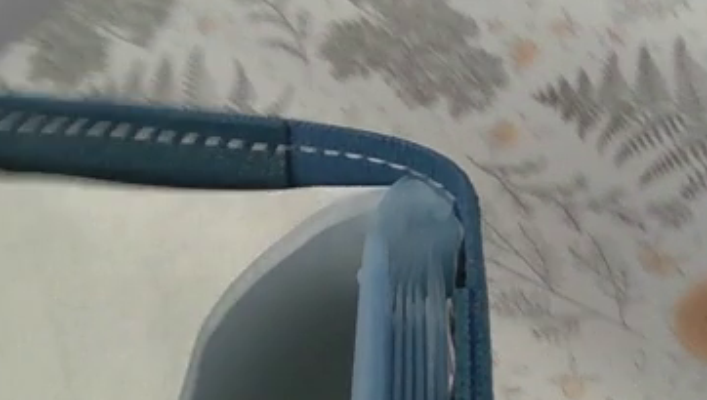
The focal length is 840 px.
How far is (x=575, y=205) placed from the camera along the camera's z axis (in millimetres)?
425

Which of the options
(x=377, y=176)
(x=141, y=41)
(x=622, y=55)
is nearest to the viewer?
(x=377, y=176)

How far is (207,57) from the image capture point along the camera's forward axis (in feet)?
1.764

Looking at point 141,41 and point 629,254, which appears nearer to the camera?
point 629,254

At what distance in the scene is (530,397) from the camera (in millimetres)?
375

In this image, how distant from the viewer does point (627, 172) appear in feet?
1.407

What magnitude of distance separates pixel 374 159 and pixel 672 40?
0.413 meters

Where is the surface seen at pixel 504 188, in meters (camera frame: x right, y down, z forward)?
(0.080, -0.006, 0.439)

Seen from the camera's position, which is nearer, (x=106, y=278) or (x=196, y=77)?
(x=106, y=278)

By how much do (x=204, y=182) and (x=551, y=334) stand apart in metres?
0.309

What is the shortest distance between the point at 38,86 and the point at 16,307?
0.474m

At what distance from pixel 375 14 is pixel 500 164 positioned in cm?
13.8

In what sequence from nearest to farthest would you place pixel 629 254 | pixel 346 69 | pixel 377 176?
pixel 377 176
pixel 629 254
pixel 346 69

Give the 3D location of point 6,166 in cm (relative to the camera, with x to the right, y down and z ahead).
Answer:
(-4.3, -0.4, 10.8)

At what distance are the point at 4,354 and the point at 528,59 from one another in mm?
406

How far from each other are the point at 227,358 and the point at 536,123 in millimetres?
365

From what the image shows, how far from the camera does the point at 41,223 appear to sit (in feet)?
0.359

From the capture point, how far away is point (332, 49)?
519 millimetres

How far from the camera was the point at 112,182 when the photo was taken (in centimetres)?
10.9

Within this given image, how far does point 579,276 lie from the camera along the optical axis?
0.403 meters

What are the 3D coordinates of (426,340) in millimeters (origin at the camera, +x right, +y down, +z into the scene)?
(7, 13, 78)

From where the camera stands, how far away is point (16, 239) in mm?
111

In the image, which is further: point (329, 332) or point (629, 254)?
point (629, 254)
